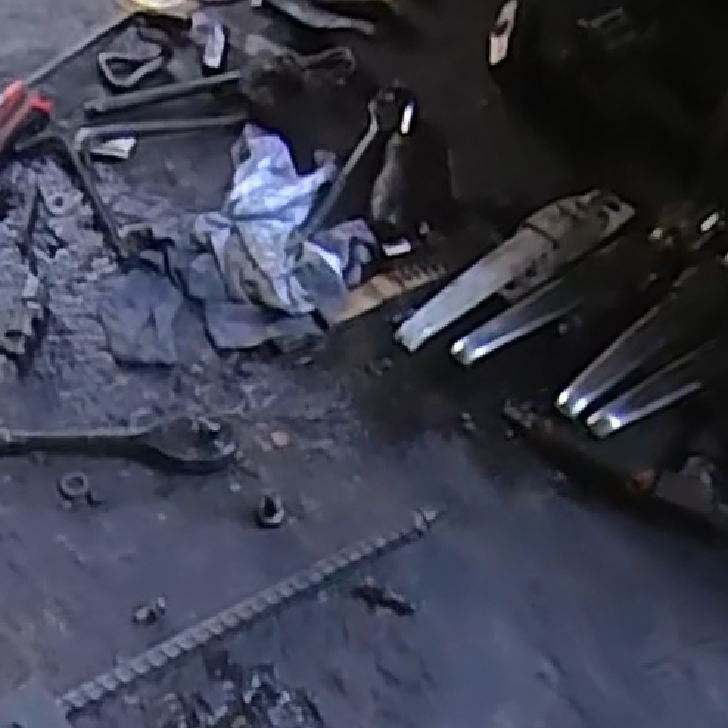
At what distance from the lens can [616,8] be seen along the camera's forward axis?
117.1cm

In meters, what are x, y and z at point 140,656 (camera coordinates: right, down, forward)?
(-0.145, 0.190, 0.727)

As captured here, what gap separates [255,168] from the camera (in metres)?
1.044

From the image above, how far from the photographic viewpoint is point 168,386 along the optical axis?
2.917 ft

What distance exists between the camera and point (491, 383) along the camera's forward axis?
90.0cm

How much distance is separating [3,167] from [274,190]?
247 millimetres

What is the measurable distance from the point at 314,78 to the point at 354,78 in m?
0.040

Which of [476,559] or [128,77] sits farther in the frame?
[128,77]

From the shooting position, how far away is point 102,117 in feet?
3.593

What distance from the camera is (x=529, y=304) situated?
3.097 ft

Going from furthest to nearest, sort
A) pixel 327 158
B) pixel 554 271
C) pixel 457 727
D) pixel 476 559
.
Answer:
pixel 327 158
pixel 554 271
pixel 476 559
pixel 457 727

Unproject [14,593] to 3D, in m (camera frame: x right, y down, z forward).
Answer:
(-0.237, 0.155, 0.758)

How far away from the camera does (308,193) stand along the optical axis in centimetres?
101.8

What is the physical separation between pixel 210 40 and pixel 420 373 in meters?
0.471

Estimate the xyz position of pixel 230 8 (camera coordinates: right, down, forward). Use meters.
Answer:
(-0.143, -0.380, 1.236)

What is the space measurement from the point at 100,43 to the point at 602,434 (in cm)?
64.3

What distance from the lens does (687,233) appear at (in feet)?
3.346

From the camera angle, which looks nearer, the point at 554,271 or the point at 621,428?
the point at 621,428

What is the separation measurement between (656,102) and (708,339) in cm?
32.7

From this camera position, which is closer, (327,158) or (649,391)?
(649,391)

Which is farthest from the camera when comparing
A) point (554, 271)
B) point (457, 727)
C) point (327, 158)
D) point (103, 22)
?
point (103, 22)

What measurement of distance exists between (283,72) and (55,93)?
222mm

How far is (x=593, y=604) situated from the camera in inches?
31.63
